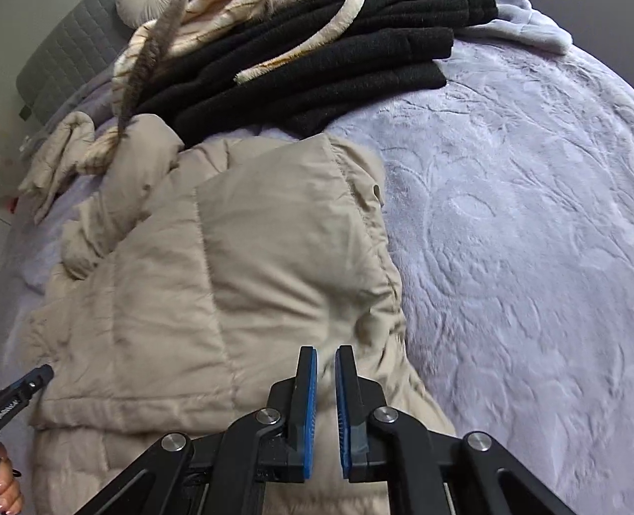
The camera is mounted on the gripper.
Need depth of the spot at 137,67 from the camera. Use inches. 10.0
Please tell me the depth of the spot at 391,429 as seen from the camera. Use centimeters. 6.4
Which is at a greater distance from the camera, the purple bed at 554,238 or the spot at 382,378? purple bed at 554,238
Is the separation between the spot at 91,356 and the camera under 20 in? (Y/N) Y
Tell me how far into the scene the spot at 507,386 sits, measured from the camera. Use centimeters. 13.2
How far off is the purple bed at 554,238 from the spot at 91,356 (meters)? 0.347
